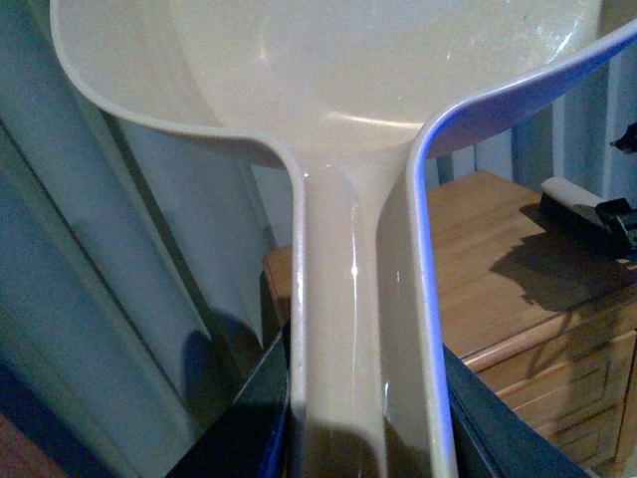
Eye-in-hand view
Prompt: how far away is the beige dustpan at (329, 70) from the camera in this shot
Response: 181 mm

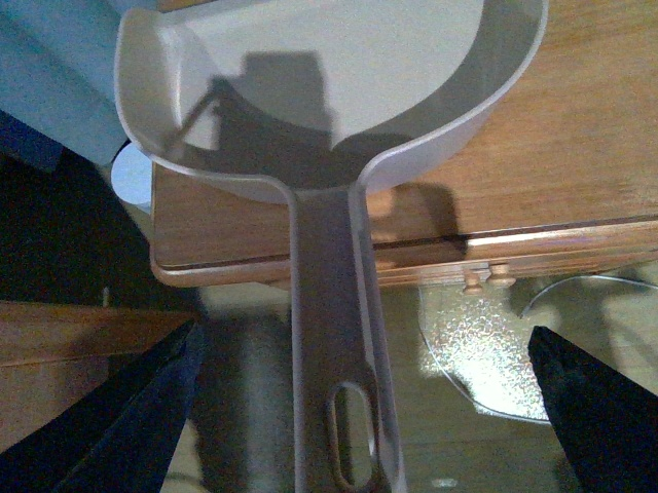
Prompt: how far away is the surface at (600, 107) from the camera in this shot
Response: 223 mm

